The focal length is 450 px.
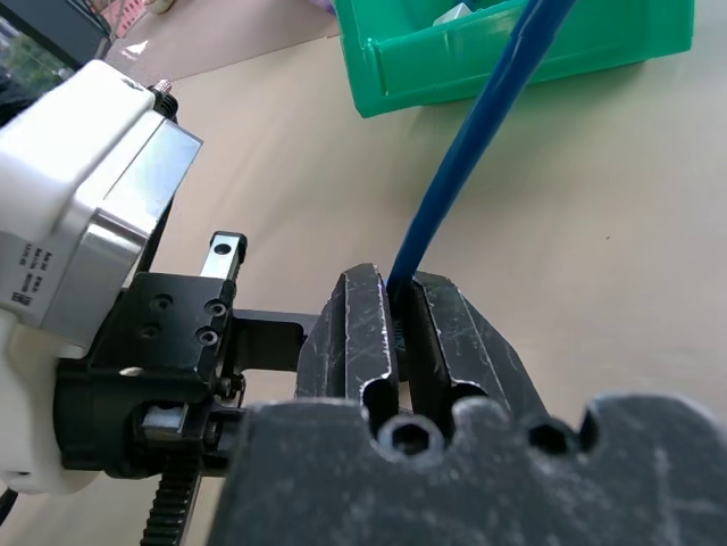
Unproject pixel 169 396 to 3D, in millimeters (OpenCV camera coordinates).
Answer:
(-45, 30, 107)

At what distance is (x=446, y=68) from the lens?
18.2 centimetres

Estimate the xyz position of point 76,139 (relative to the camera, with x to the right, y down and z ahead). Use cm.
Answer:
(-4.8, -2.3, 7.6)

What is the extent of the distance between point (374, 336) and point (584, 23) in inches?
5.82

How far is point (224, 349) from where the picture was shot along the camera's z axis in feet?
0.417

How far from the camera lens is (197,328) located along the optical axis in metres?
0.117

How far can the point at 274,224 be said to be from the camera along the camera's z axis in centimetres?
24.8

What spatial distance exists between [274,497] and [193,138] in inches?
3.16

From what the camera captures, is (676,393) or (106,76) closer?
(106,76)

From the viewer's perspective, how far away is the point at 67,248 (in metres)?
0.074

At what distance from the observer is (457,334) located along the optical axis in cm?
7.3

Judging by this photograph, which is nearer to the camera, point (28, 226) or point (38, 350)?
point (28, 226)

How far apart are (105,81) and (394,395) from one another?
0.265 feet

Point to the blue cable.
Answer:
[478,149]

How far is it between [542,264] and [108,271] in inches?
5.09

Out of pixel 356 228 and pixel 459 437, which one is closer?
pixel 459 437

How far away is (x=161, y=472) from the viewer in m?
0.124

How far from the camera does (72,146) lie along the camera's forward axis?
0.245ft
